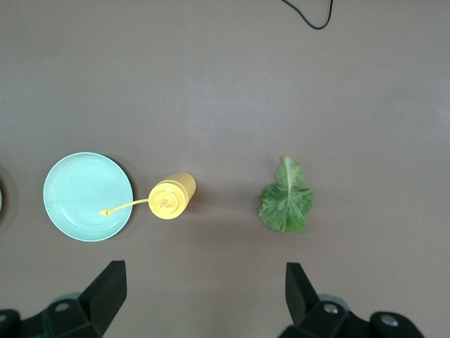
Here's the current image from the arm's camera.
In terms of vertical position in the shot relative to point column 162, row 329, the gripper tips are further up.
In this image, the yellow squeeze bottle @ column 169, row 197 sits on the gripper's left.
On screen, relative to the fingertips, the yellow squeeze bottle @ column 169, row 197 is higher.
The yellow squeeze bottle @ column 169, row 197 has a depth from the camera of 44 centimetres.
